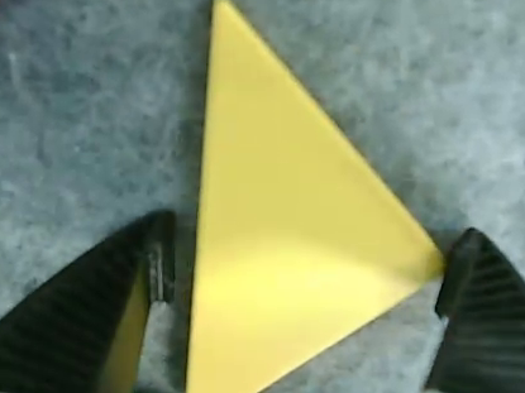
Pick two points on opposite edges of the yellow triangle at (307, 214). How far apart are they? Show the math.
Actual size ≈ 4.1 cm
Endpoints: (200, 207), (416, 223)
Size in the image = √((416 - 200)² + (223 - 207)²) = 217 px
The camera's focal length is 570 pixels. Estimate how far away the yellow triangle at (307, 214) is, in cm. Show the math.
Depth = focal length · actual size / size in the image = 570 · 4.1 / 217 = 10.8 cm
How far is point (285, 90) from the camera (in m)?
0.10
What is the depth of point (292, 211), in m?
0.11
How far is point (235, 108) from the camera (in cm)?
10.2
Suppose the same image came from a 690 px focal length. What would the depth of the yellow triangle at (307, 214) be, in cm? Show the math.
Depth = focal length · actual size / size in the image = 690 · 4.1 / 217 = 13.0 cm
